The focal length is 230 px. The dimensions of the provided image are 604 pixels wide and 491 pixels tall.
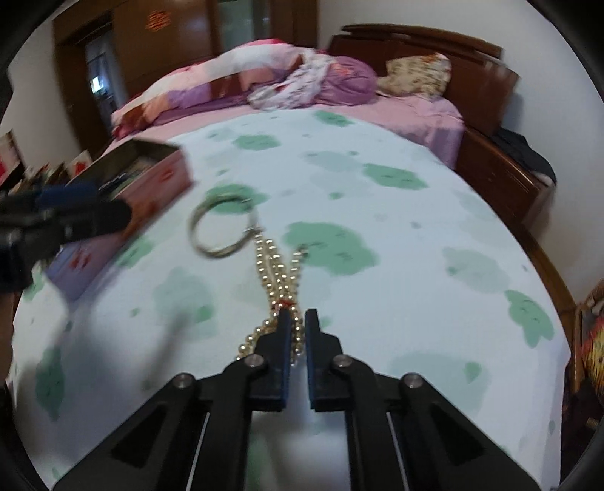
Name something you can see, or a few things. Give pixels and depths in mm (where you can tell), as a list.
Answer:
- bed [415,110]: 883 mm
- pearl necklace [280,280]
- worktop [396,264]: 153 mm

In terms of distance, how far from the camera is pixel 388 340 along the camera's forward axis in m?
0.121

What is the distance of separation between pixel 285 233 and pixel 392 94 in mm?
1389

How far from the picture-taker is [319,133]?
284 millimetres

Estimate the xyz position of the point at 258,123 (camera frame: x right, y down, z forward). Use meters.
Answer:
(-0.057, -0.213, 0.319)

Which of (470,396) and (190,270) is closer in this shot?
(470,396)

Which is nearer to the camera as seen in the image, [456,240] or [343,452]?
[343,452]

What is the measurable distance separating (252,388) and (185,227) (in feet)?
0.541

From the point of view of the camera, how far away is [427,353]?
111 millimetres

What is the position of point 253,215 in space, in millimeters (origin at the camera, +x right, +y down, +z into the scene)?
(-35, -37, 195)

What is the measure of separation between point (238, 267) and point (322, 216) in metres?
0.080

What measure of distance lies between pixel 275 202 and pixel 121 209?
0.136 meters

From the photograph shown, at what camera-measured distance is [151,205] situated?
200mm

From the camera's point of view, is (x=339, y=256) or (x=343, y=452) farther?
(x=339, y=256)

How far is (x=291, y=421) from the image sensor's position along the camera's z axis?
0.097 metres

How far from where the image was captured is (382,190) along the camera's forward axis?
0.203 m

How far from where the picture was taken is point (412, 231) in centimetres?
17.0

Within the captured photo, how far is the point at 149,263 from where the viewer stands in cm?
16.8
